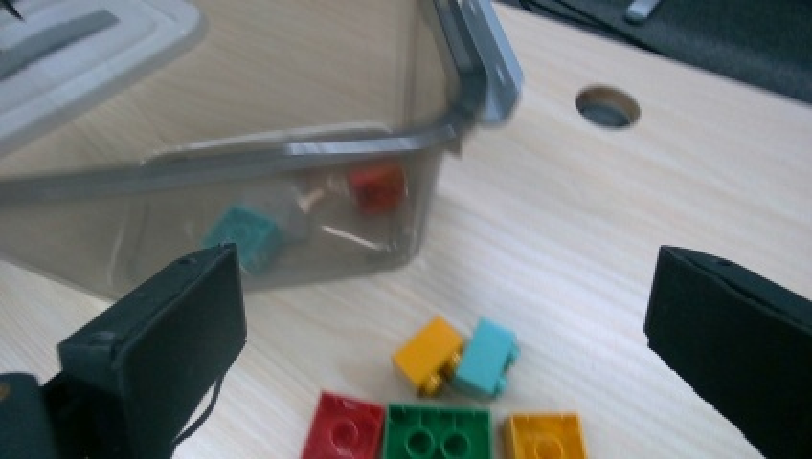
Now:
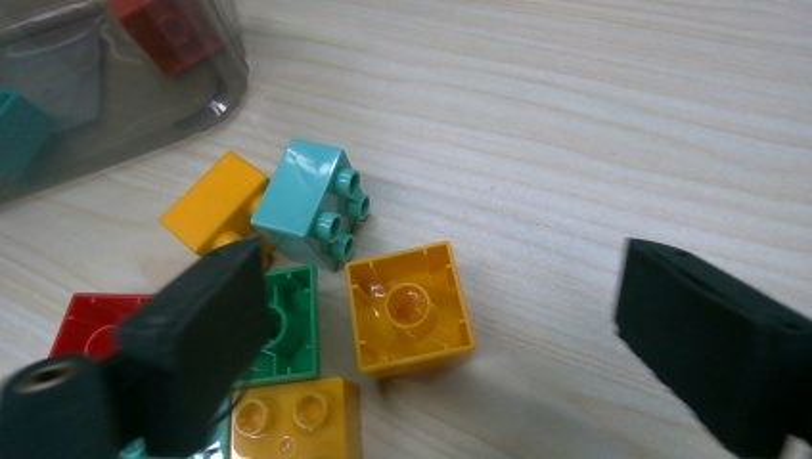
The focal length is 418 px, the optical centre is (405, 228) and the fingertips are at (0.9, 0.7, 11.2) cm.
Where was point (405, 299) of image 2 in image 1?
[548, 449]
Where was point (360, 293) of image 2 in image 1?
[519, 437]
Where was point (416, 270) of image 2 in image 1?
[556, 429]
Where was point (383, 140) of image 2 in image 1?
[519, 308]
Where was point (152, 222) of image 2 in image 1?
[343, 331]
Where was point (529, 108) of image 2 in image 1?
[621, 308]
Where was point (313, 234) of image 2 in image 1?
[496, 389]
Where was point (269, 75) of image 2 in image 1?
[434, 231]
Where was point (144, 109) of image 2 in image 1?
[341, 239]
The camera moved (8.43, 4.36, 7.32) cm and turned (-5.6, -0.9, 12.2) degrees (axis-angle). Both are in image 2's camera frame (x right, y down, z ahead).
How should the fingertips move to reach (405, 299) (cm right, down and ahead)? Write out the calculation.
In image 1: (548, 449)
Lens distortion: small
With the camera's turn undone = (548, 449) rotated by (5.6, 0.9, -12.2) degrees = (587, 367)
Shift in x = 587 - 405 = 182 px
Pixels from centre = 587 - 405 = 182 px
Depth = (focal length · move right - pixels from centre · move ahead) / shift = (418 · 8.43 - 182 · 7.32) / 182 = (3523.74 - 1332.24) / 182 = 2191.5 / 182 = 12.0 cm
Right of the camera = (x - centre x) · depth / focal length = (405 - 405) · 12.0 / 418 = 0.0 cm
Down from the camera = (y - centre y) · depth / focal length = (299 - 228) · 12.0 / 418 = 2.0 cm
Offset = (right, down, depth) - fingertips = (0.0, 2.0, 12.0) - (0.9, 0.7, 11.2) = (-0.9, 1.3, 0.8) cm
Between the fingers? maybe
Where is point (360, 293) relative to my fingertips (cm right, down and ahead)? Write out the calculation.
In image 1: (519, 437)
Lens distortion: small
With the camera's turn undone = (519, 437) rotated by (5.6, 0.9, -12.2) degrees = (557, 361)
Shift in x = 557 - 360 = 197 px
Pixels from centre = 557 - 405 = 152 px
Depth = (focal length · move right - pixels from centre · move ahead) / shift = (418 · 8.43 - 152 · 7.32) / 197 = (3523.74 - 1112.64) / 197 = 2411.1 / 197 = 12.2 cm
Right of the camera = (x - centre x) · depth / focal length = (360 - 405) · 12.2 / 418 = -1.3 cm
Down from the camera = (y - centre y) · depth / focal length = (293 - 228) · 12.2 / 418 = 1.9 cm
Offset = (right, down, depth) - fingertips = (-1.3, 1.9, 12.2) - (0.9, 0.7, 11.2) = (-2.2, 1.2, 1.0) cm
Between the fingers? maybe
